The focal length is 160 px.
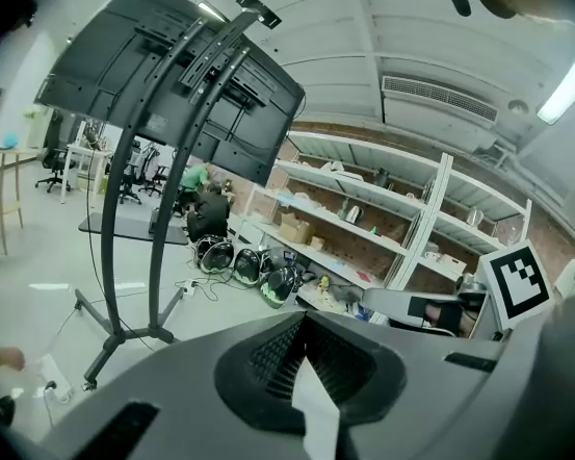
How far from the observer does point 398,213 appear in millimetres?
1637

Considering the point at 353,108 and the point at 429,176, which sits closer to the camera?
the point at 429,176

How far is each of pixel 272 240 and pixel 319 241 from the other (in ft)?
3.572

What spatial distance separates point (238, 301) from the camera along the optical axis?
132.8cm

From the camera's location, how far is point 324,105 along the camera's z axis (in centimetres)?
230.2

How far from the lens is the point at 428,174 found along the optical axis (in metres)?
1.186

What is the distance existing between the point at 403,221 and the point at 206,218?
238.7cm

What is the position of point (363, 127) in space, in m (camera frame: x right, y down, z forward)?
(1.120, -1.583, 2.003)

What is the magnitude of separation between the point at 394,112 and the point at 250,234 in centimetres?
290.2

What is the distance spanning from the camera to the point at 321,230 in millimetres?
2204

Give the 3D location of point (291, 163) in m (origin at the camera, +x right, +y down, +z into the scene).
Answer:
(0.042, -0.795, 1.818)

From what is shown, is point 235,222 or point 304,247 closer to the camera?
point 304,247

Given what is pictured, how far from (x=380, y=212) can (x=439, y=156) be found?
1.170 m

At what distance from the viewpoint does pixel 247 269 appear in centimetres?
151.7

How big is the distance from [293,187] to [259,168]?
5.984ft

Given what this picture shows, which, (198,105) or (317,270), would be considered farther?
(317,270)

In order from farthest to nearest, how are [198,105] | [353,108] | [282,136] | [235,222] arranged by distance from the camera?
[235,222]
[353,108]
[282,136]
[198,105]

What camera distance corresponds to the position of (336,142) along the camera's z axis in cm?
156.7

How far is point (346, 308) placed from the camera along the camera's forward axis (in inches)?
59.30

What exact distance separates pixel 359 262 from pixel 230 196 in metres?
2.672

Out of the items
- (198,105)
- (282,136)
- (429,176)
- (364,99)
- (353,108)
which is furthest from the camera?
(353,108)

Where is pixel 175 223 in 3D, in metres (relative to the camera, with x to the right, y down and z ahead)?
(-1.858, -0.124, 2.345)

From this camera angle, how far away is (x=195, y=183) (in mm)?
2547
